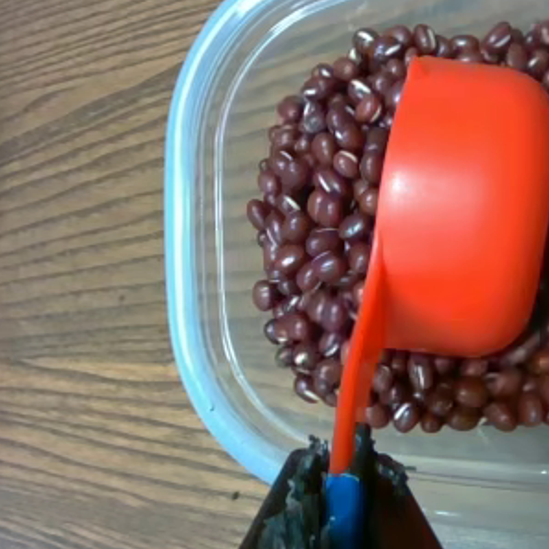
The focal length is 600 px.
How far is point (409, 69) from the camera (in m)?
0.109
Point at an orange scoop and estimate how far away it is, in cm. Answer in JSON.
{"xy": [467, 186], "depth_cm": 10.0}
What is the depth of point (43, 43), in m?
0.273
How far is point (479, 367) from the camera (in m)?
0.124
